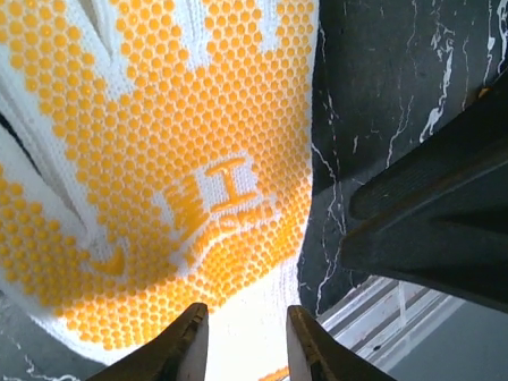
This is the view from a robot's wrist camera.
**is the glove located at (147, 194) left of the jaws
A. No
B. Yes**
B.

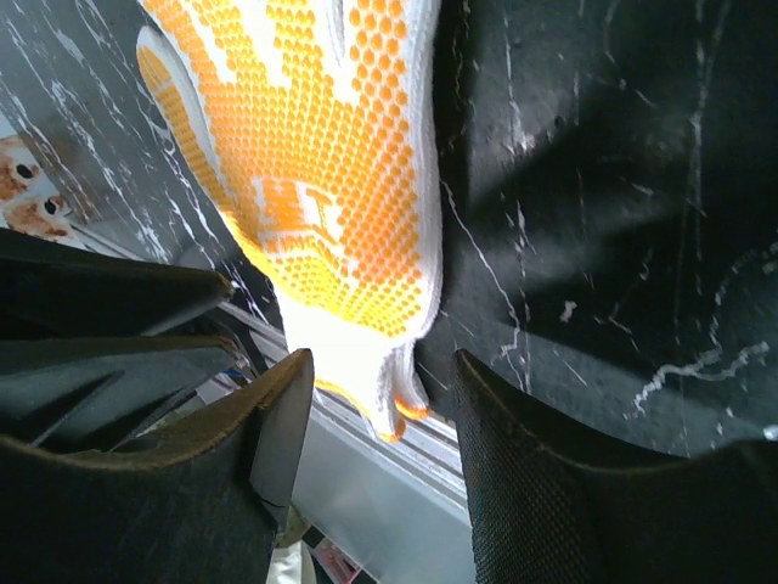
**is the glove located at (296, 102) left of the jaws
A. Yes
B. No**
A.

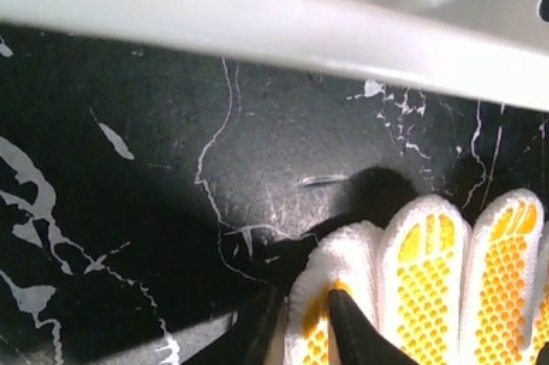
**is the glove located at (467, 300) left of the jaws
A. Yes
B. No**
B.

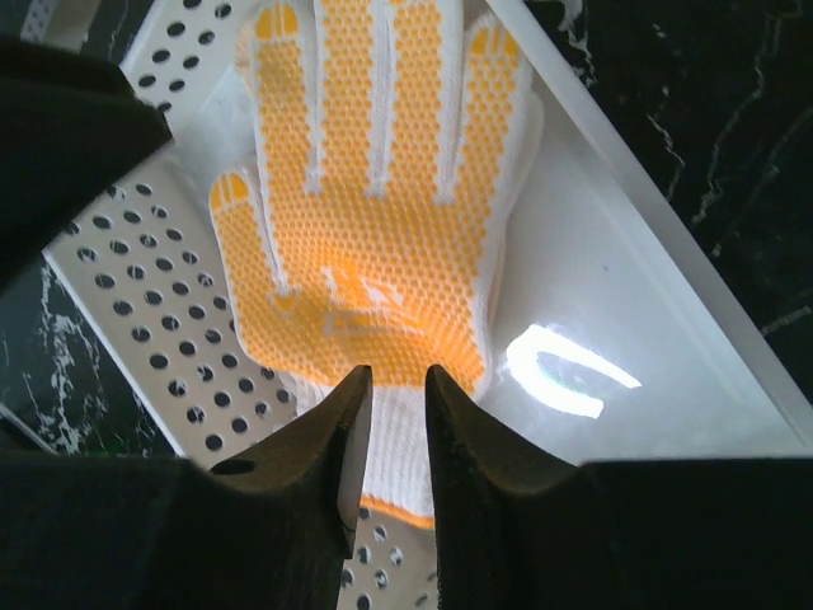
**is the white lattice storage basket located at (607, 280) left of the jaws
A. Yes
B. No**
B.

